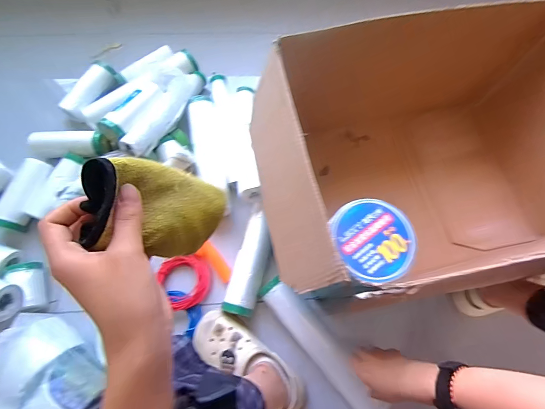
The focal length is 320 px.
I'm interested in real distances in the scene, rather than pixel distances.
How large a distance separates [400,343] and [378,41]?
716 mm

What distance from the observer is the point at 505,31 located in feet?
2.09

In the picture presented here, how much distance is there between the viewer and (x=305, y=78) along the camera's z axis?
0.78 metres

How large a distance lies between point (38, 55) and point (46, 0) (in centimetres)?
31.7

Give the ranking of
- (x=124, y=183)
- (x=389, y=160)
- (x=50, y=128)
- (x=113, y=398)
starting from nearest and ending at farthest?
(x=113, y=398)
(x=124, y=183)
(x=389, y=160)
(x=50, y=128)

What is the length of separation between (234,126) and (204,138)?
8.1 cm

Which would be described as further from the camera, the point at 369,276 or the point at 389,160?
the point at 389,160

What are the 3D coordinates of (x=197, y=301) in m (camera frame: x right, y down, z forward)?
(-0.160, 0.208, 0.716)

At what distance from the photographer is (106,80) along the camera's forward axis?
898 mm

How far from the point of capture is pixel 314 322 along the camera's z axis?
67.5 cm

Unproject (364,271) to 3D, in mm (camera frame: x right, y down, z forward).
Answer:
(132, 94, 448)

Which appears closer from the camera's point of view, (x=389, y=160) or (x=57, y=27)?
(x=389, y=160)

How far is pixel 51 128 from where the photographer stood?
5.742ft

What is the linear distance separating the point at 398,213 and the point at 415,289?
0.395ft

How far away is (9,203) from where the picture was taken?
2.594 feet

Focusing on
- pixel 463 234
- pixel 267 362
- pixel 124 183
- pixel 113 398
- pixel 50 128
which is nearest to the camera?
pixel 113 398

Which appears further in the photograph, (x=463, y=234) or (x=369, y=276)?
(x=463, y=234)

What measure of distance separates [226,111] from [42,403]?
674 millimetres

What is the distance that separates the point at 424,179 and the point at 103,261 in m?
0.78

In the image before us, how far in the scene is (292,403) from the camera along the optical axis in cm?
61.3

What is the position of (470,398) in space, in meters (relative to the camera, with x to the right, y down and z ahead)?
(0.215, 0.209, 0.339)

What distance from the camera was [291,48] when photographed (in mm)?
755

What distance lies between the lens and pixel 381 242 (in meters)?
0.46
